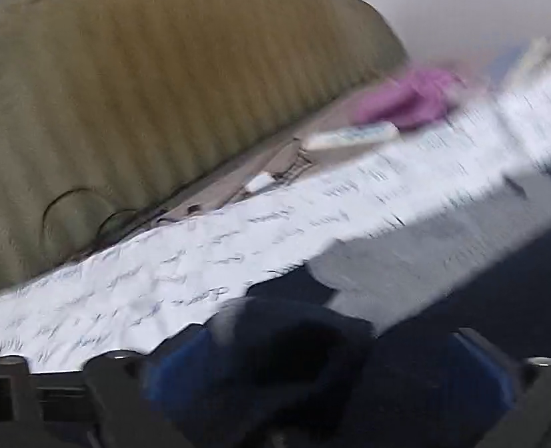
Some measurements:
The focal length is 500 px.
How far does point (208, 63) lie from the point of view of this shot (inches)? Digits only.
46.2
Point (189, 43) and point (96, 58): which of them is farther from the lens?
point (189, 43)
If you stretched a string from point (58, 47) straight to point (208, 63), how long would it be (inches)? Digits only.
15.9
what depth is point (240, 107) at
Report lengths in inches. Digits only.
49.1
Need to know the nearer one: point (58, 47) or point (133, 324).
point (133, 324)
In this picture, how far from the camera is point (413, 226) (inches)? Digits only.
13.7
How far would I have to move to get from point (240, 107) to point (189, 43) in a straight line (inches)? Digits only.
8.5
